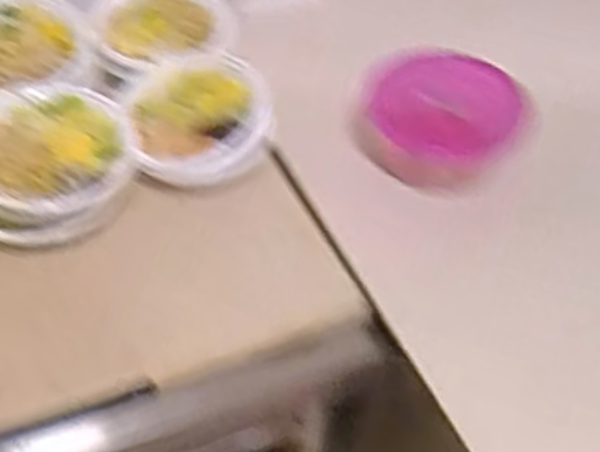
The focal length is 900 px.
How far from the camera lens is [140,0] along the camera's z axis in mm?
1036

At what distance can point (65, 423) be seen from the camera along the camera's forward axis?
0.740 m

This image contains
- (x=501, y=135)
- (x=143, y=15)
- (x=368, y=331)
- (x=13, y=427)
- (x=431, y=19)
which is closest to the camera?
(x=13, y=427)

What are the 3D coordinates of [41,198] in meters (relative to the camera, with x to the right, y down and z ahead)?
(-0.237, -0.025, 0.808)

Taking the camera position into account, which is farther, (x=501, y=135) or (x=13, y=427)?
(x=501, y=135)

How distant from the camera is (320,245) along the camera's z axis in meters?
0.868

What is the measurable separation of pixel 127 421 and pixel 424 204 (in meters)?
0.388

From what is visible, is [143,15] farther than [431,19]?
No

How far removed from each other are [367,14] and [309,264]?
0.430 metres

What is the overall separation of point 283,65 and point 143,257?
0.342 meters

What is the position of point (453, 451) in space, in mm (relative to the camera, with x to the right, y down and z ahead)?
(126, 187, 771)

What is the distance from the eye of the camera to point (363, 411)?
78.9 cm

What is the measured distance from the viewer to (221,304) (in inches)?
32.66

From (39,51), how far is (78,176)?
0.180 meters

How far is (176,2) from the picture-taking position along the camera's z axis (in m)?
1.031

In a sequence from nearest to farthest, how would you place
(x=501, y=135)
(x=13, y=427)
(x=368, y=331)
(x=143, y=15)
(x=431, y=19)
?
(x=13, y=427), (x=368, y=331), (x=501, y=135), (x=143, y=15), (x=431, y=19)

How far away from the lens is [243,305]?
82.6 cm

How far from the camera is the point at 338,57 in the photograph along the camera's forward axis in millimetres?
1095

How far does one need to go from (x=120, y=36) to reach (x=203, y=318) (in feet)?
1.226

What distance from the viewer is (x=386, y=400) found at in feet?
2.582

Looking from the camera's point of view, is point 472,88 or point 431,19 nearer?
point 472,88

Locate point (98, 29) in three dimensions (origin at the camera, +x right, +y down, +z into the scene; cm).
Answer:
(-22.4, -21.8, 98.0)

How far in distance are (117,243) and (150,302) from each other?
3.12 inches
